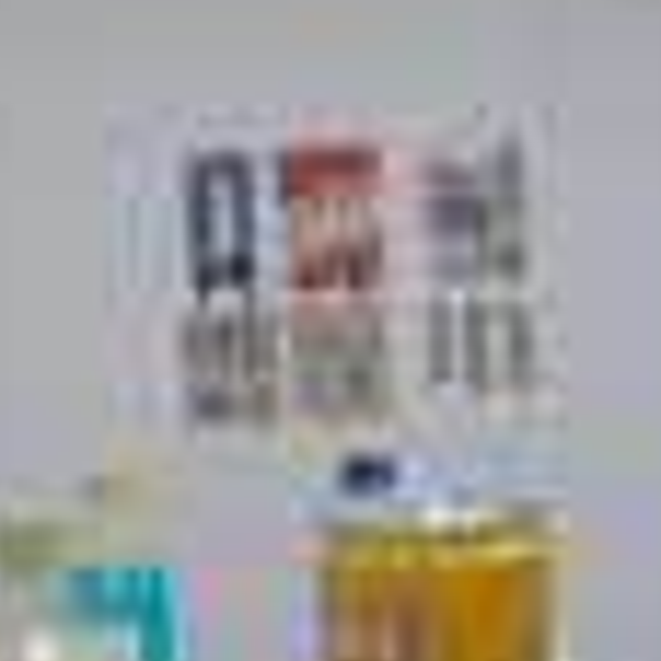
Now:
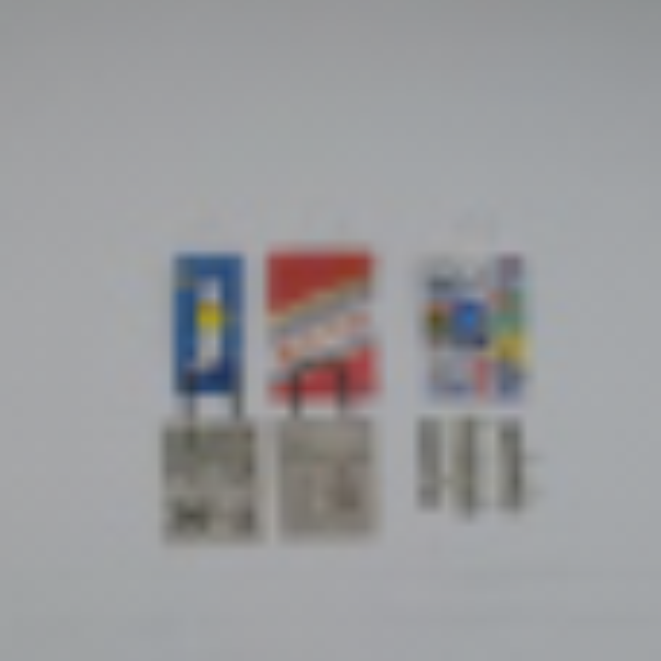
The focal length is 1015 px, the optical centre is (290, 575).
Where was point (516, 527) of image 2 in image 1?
[523, 403]
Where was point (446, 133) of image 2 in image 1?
[442, 32]
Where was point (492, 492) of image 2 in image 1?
[500, 370]
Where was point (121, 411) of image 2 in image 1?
[138, 307]
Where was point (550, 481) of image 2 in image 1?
[555, 361]
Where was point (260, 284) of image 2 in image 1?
[271, 180]
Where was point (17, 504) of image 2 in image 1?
[42, 402]
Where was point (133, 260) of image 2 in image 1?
[142, 165]
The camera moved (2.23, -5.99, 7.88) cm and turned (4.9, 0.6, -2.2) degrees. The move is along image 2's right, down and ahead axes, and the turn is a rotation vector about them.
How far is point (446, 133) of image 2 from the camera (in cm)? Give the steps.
Match in image 1: (442, 32)
Lens distortion: too large to triangulate
Depth ≈ 186.6 cm
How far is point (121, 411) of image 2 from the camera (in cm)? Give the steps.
Match in image 1: (138, 307)
Lens distortion: too large to triangulate
Depth ≈ 192.3 cm
